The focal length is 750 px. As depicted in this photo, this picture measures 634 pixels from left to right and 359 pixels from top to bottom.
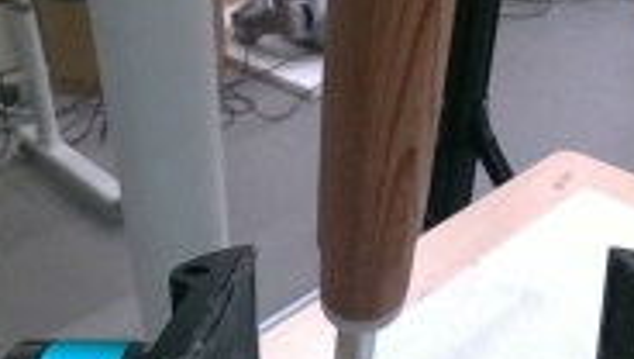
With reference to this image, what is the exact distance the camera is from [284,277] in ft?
5.490

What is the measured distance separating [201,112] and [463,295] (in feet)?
1.689

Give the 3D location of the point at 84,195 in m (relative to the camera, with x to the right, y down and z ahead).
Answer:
(-0.592, 0.044, 1.957)

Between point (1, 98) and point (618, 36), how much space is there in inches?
92.94

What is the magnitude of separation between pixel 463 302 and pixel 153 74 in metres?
0.518

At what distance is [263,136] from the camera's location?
227.4cm

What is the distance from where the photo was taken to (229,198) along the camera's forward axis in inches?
77.25

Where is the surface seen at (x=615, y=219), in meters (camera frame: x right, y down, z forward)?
(0.293, 0.039, 0.719)

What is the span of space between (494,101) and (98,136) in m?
1.284

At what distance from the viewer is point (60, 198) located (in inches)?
76.64

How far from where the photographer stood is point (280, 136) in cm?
227.6

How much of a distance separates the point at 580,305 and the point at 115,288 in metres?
1.228

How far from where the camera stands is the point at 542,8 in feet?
11.206

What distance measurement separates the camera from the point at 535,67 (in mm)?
2816

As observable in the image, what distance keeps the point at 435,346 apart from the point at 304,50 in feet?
7.379

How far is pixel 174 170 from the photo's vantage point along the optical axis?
0.432ft

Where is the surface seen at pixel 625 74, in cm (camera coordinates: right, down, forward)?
(115.2, -38.9, 278.4)

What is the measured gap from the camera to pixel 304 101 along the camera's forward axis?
8.161ft
